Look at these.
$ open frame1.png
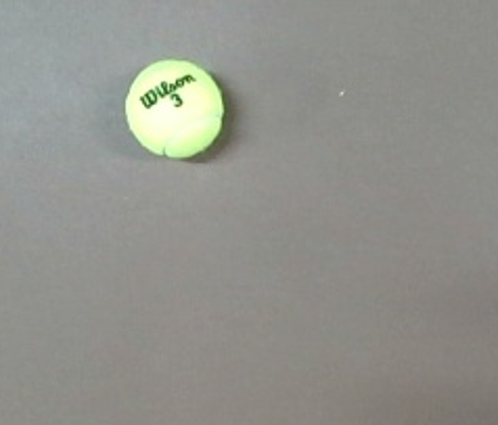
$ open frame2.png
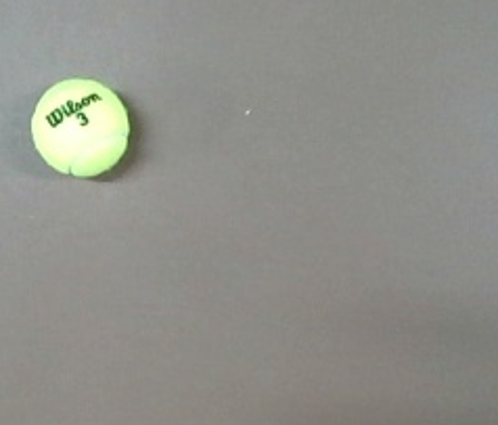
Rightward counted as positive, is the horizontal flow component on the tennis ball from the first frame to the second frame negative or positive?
negative
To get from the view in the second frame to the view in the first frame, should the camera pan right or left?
left
